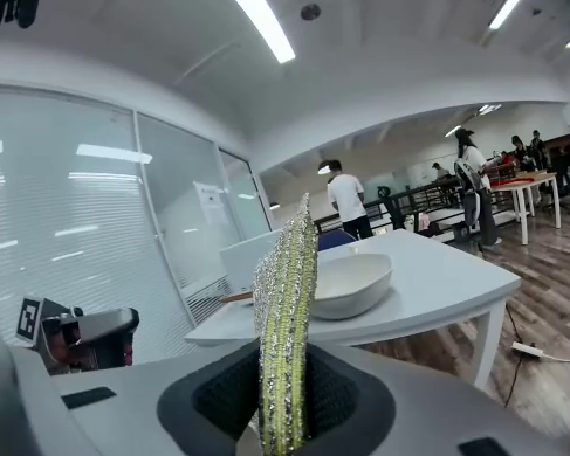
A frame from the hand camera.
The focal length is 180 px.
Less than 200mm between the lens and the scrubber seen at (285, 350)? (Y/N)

Y

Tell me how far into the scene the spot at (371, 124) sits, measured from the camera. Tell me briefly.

Looks like 2412mm.

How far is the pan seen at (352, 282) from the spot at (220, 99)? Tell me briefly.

3320mm or so.

